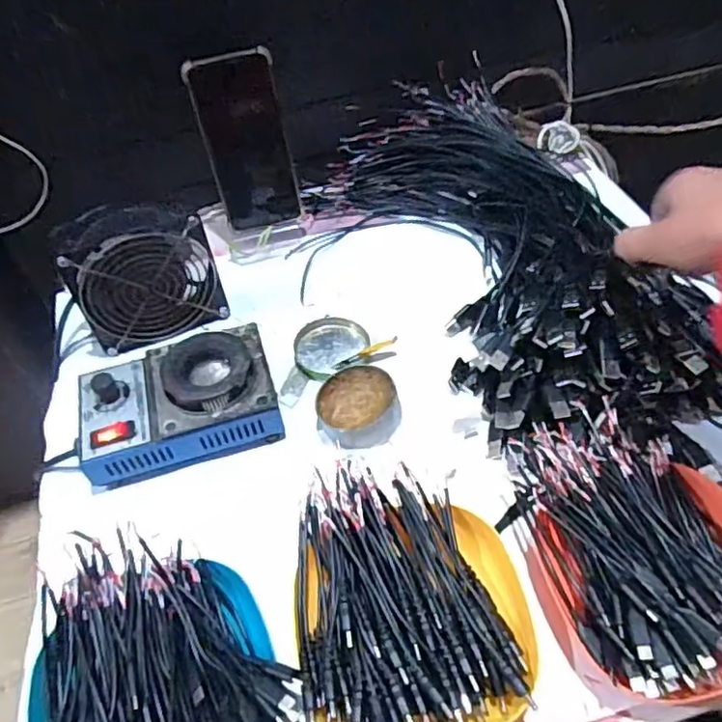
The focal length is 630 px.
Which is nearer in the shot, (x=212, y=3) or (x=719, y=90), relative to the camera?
(x=212, y=3)

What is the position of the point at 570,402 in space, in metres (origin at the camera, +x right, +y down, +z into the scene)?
(0.151, 0.030, 0.455)

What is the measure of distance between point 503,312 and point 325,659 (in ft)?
1.016

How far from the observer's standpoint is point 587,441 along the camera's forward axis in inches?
17.28

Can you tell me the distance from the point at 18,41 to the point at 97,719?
538mm

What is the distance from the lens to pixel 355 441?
48.9cm

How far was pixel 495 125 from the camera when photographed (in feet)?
2.197

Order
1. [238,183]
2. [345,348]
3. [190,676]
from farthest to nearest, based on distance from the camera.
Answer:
[238,183] → [345,348] → [190,676]

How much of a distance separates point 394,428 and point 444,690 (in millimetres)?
195

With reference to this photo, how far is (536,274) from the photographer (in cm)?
54.6

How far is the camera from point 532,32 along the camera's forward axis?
0.684 m

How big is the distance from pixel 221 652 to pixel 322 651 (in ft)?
0.201

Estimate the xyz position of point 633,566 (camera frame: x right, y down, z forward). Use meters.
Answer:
(0.162, 0.122, 0.375)

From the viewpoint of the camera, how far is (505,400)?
48.7 cm

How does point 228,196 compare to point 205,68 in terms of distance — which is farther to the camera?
point 228,196

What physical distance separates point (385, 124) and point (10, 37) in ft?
1.187

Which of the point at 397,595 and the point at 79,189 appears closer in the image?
the point at 397,595

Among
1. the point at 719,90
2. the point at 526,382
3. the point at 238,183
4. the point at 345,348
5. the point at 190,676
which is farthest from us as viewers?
the point at 719,90

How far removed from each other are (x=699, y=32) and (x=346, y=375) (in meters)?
0.637

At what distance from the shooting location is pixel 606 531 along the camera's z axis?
393mm

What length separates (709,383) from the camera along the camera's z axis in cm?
47.5

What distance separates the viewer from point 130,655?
36.6 cm

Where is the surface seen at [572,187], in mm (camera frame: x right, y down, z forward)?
(200, -164, 597)
